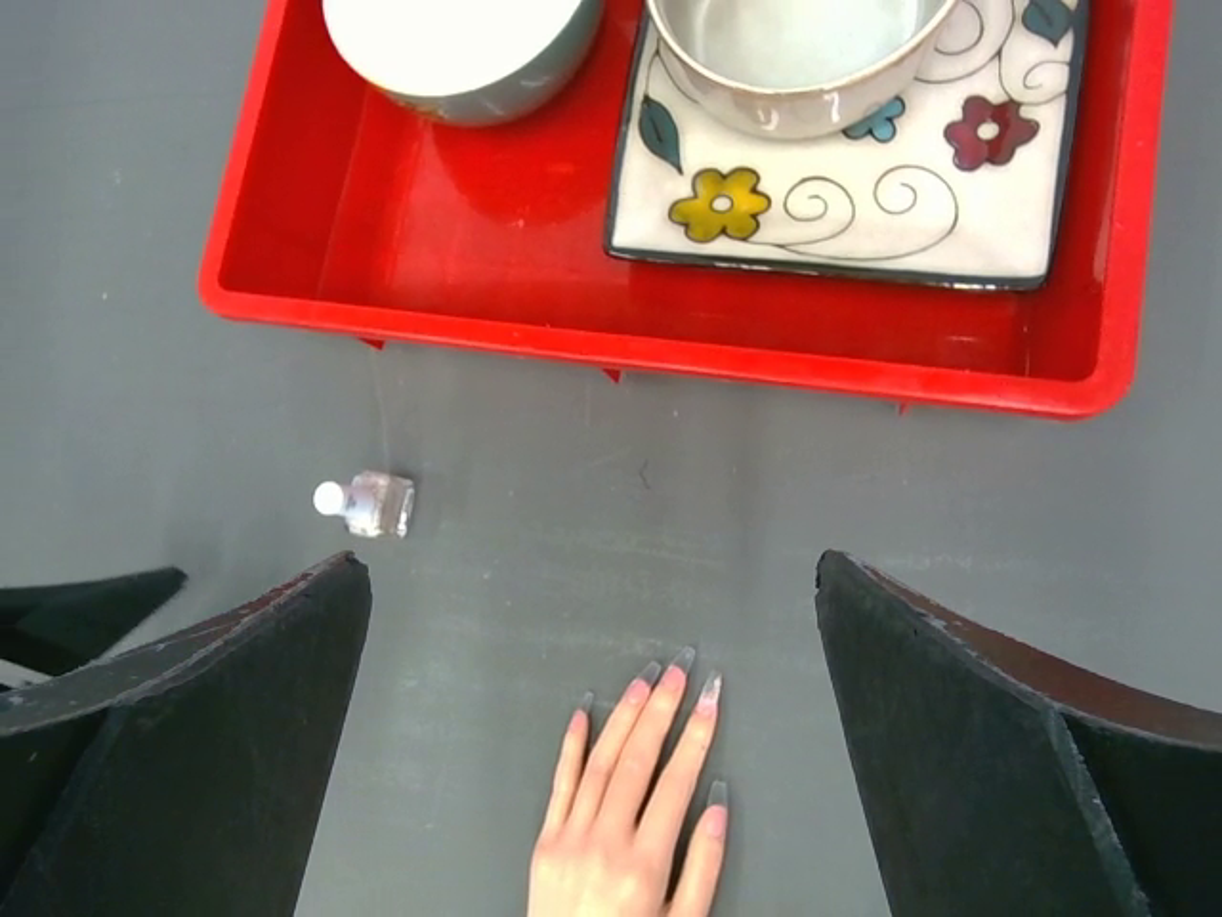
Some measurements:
Does a 15 millimeters opening suffice to grasp the bottle across its width?
A. No
B. Yes
Answer:
A. No
Roughly how far is the bottle near 375,505 from the patterned plate near 940,190 in the actual scene?
A. 646 millimeters
B. 325 millimeters
Answer:
B. 325 millimeters
Distance of the bottle from the lens?
A. 401 millimeters
B. 872 millimeters
Answer:
A. 401 millimeters
